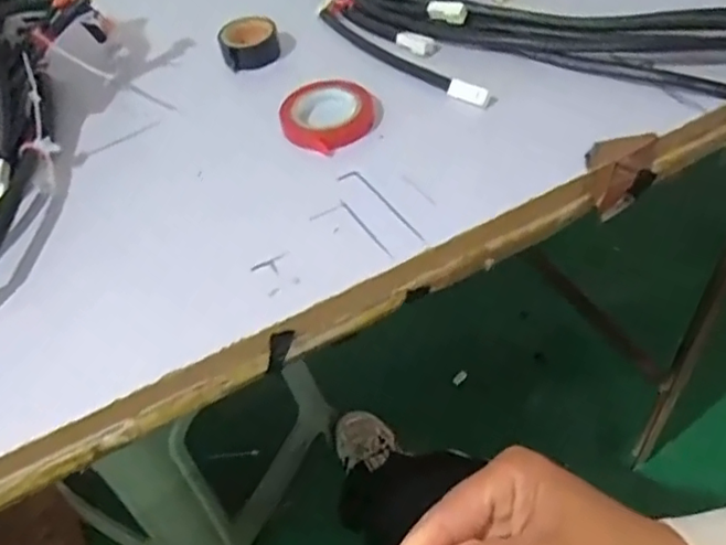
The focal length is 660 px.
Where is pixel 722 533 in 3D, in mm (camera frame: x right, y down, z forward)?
(147, 107, 269)

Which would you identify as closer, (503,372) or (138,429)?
(138,429)

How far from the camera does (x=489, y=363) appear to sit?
1.182m

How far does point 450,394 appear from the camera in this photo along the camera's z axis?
119.2 centimetres

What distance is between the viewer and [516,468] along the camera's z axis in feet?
0.888

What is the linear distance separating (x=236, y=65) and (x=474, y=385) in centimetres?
85.5

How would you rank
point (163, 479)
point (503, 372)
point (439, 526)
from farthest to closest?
point (503, 372)
point (163, 479)
point (439, 526)

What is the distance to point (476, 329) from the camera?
1.178m

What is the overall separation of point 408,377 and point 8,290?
91.0 cm

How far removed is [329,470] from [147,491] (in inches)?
13.18

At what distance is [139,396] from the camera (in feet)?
1.006

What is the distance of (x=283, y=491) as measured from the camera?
1055 millimetres

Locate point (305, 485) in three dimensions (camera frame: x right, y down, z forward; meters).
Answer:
(-0.094, 0.347, 1.068)

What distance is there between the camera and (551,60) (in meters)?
0.431

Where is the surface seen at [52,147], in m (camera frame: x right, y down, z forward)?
(-0.190, -0.077, 0.402)

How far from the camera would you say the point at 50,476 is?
0.301m

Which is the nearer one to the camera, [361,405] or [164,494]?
[164,494]

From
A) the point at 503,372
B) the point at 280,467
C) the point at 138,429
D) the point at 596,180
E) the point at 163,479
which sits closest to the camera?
the point at 138,429

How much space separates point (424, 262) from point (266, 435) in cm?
85.7

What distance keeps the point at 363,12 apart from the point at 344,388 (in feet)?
2.707

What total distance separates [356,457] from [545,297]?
42.3 cm

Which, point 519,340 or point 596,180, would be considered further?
point 519,340

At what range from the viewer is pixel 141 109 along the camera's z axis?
1.494ft
